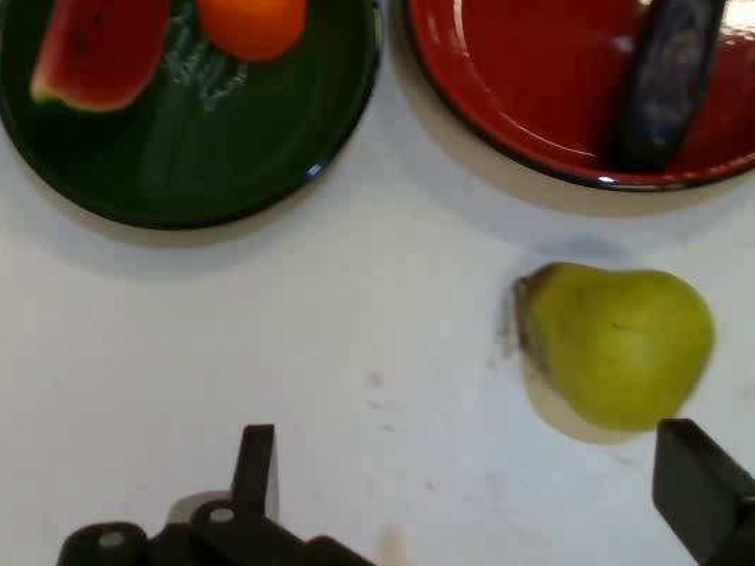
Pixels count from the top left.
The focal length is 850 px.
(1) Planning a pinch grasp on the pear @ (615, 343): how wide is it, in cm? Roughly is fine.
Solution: 9
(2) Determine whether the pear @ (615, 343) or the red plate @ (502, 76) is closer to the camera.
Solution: pear
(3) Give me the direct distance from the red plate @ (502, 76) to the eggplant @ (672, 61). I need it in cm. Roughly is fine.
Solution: 9
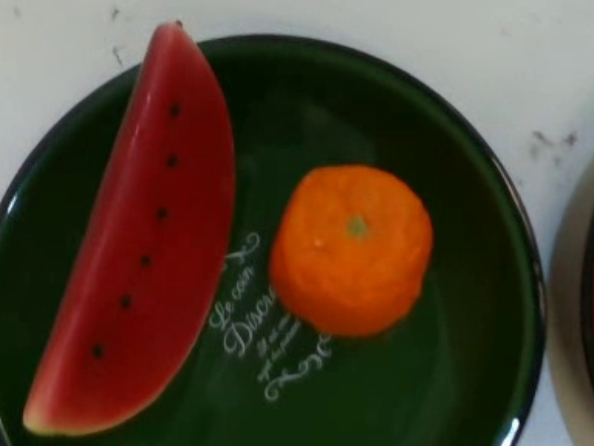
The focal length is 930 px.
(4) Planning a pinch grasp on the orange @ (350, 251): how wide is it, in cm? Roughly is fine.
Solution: 6
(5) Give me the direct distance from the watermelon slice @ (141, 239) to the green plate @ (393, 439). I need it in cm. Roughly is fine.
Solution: 13
